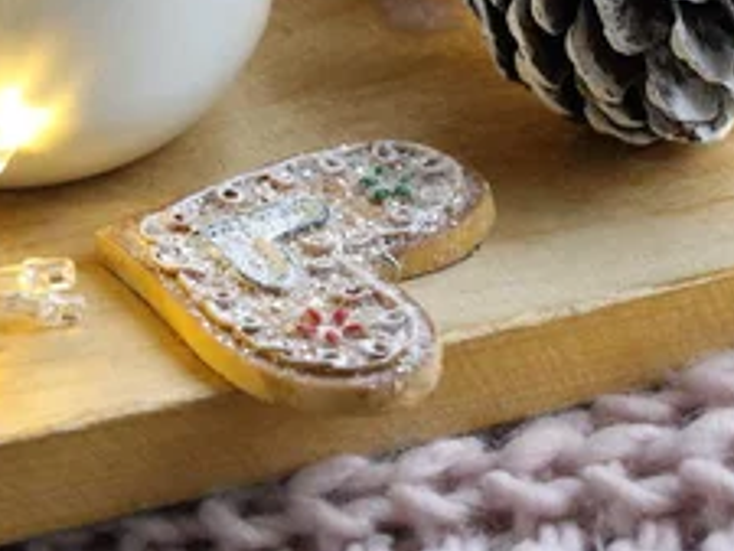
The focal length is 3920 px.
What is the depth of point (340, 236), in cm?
53.5
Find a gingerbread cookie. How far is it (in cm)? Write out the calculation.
Position in the image: (311, 272)
Endpoints: (141, 295), (484, 236)
Size in the image = sqrt((484 - 141)**2 + (295 - 236)**2) = 348 px
Real size ~ 4.7 cm
Depth = focal length * real size / size in the image = 3920 * 4.7 / 348 = 52.9 cm
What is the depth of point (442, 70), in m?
0.58
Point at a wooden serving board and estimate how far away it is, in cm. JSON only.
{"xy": [324, 83], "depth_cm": 57.6}
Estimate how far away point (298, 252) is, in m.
0.53
